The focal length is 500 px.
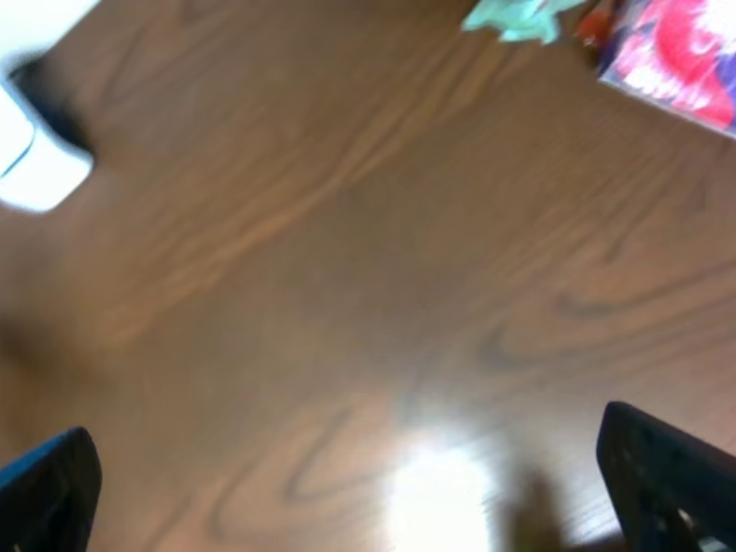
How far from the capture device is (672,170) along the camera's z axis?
0.406 meters

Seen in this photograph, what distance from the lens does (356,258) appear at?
468 millimetres

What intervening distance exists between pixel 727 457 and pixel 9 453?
0.725 metres

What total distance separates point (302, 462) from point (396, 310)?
0.176 meters

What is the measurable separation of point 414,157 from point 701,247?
23.8 cm

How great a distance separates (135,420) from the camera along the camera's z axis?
529 mm

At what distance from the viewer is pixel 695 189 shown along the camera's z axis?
402mm

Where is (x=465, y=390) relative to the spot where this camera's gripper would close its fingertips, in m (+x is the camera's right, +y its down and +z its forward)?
(0.092, 0.066, 0.349)

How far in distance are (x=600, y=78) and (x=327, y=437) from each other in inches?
15.05

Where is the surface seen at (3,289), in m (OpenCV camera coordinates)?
(-0.448, 0.016, 0.576)

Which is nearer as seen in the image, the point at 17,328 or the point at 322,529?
the point at 322,529

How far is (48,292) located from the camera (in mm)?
559

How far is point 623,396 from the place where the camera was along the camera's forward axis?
0.413 m

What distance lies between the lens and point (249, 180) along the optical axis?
495mm

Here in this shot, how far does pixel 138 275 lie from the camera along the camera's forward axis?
1.733 ft

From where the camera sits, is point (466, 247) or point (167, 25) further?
point (167, 25)

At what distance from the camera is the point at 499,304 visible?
1.434 feet

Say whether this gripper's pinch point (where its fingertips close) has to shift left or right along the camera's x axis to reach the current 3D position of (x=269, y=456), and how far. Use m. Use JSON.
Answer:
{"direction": "left", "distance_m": 0.092}

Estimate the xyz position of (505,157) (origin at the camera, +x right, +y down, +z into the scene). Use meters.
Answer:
(0.117, -0.102, 0.436)

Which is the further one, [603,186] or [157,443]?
[157,443]

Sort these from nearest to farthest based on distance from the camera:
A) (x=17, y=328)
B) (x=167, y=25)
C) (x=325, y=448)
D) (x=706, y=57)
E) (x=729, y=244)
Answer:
1. (x=706, y=57)
2. (x=729, y=244)
3. (x=325, y=448)
4. (x=167, y=25)
5. (x=17, y=328)

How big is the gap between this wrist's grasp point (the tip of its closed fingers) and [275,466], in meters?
0.432

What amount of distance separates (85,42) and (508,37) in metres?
0.465

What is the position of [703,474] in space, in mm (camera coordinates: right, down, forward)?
(46, 27, 71)

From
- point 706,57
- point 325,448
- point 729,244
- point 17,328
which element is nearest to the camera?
point 706,57

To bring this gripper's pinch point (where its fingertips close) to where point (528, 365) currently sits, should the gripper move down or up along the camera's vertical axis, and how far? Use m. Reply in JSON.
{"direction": "down", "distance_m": 0.041}

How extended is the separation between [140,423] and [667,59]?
577 millimetres
